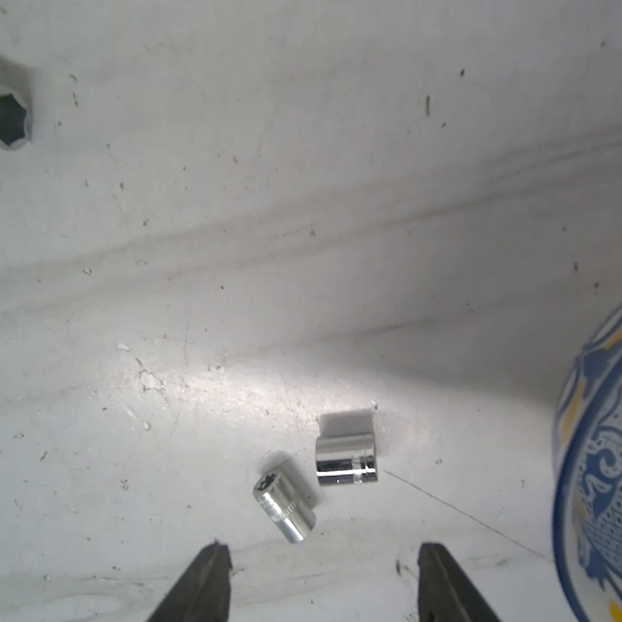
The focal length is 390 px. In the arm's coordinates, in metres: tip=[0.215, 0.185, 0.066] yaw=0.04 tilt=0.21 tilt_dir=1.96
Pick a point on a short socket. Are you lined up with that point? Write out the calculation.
Short socket: pixel (279, 499)
Going straight down, the gripper lands at: (338, 460)
Gap right in the image ≈ -0.022 m
Gap up in the image ≈ -0.017 m
Image right, in the arm's axes = (cos(yaw), sin(yaw)) = (cos(0.04), sin(0.04)) = (0.999, 0.040)
Image up, in the arm's axes = (-sin(yaw), cos(yaw)) = (-0.040, 0.999)
Move = gap right * image right + gap up * image up = -0.022 * (0.999, 0.040) + (-0.017) * (-0.040, 0.999) = (-0.021, -0.018) m
New position = tip + move = (0.215, 0.185) + (-0.021, -0.018) = (0.194, 0.167) m
Distance to move = sqrt((-0.021)^2 + (-0.018)^2) = 0.028 m
Lined up (within 0.02 m)? 0.028 >= 0.02, so no
